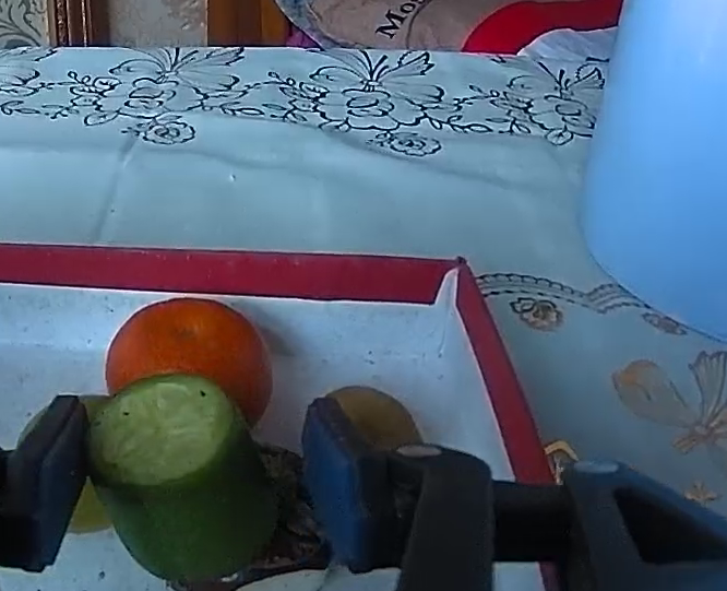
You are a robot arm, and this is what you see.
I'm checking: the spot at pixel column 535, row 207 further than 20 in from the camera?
no
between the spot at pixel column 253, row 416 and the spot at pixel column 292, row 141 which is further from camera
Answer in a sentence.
Of the pair the spot at pixel column 253, row 416 and the spot at pixel column 292, row 141, the one farther out is the spot at pixel column 292, row 141.
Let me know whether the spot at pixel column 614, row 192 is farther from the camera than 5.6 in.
yes
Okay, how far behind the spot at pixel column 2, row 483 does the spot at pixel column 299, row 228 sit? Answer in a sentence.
Along the optical axis, the spot at pixel column 299, row 228 is offset behind the spot at pixel column 2, row 483 by 9.1 in.
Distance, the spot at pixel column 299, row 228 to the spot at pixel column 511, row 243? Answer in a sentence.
Measured in 3D, the distance from the spot at pixel column 299, row 228 to the spot at pixel column 511, row 243 is 3.4 in.
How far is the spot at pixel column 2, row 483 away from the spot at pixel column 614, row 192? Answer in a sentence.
Between the spot at pixel column 2, row 483 and the spot at pixel column 614, row 192, the distance is 10.8 in.
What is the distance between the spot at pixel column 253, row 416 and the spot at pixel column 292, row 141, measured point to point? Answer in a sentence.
The straight-line distance between the spot at pixel column 253, row 416 and the spot at pixel column 292, row 141 is 8.4 in.
